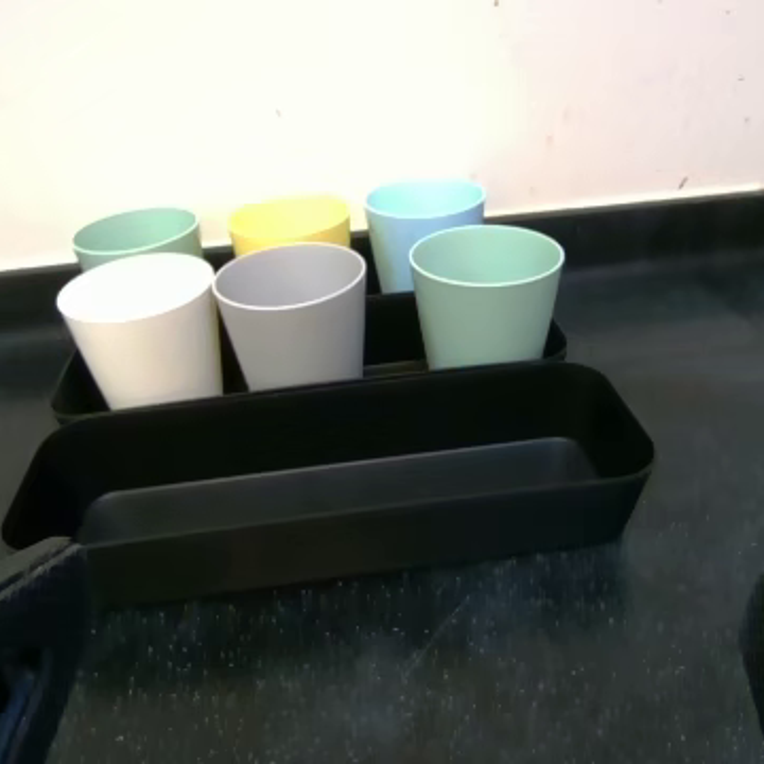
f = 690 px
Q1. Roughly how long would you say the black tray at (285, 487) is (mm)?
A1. 263

